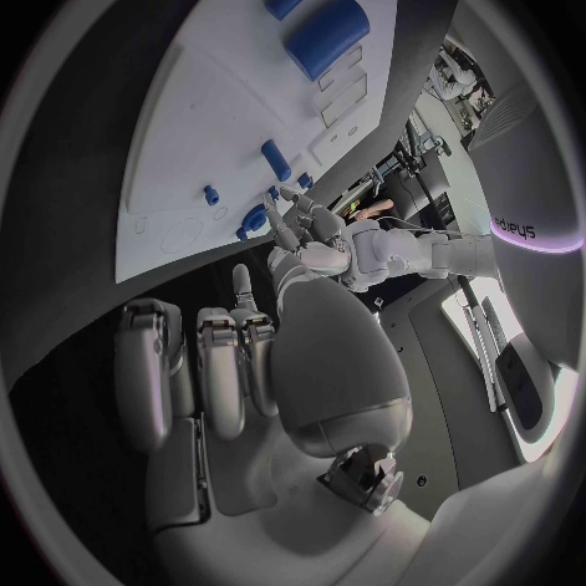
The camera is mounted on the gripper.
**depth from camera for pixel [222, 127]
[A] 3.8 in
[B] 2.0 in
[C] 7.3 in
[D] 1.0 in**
A

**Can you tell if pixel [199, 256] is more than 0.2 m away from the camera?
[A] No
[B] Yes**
B

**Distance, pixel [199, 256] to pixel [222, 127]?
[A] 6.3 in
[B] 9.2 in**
B

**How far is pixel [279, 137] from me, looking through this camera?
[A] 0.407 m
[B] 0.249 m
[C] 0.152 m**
C

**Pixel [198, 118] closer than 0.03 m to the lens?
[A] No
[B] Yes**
A

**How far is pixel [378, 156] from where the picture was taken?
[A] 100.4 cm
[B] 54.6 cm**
B

